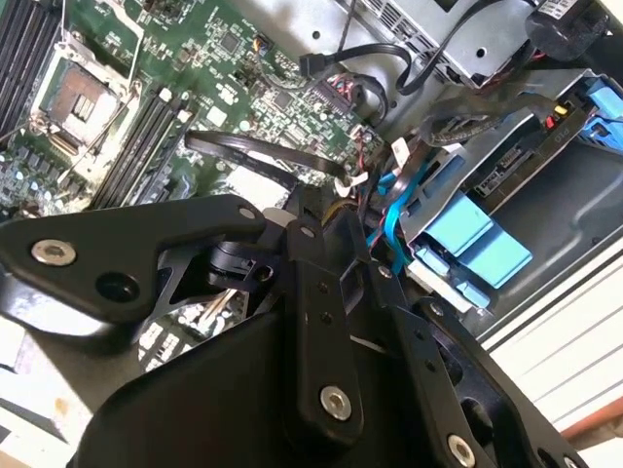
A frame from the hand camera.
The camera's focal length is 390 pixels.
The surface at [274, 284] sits 10.3 centimeters from the camera.
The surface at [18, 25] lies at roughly 30.3 centimeters from the camera.
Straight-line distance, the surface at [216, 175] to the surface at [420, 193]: 18.3 centimeters.
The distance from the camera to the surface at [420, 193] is 23.8 centimeters.
